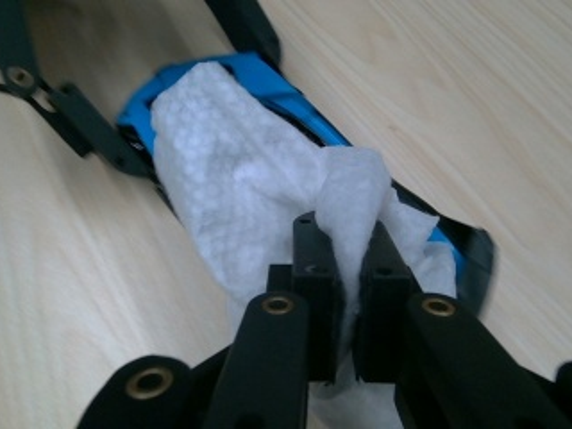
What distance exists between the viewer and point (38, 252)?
14.2cm

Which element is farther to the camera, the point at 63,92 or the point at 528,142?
the point at 528,142

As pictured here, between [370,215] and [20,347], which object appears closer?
[370,215]

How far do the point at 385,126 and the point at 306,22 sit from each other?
0.076 m

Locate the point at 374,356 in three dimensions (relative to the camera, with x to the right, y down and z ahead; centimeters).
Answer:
(1.7, 2.7, 7.4)

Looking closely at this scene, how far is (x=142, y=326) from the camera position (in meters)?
0.132

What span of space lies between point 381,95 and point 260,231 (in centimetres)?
11.5

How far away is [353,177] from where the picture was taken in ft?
0.309

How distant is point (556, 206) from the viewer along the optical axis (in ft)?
0.528

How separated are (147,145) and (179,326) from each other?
63 mm

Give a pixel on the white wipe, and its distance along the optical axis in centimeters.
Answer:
[249,188], 10.7 centimeters

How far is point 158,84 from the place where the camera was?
0.156m

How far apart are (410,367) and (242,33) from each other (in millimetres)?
146

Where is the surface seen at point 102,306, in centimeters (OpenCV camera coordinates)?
(-6.3, 3.2, 13.4)

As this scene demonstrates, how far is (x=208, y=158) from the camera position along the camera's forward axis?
0.379 ft

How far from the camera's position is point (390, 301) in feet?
0.235

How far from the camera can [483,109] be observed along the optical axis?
0.602 feet
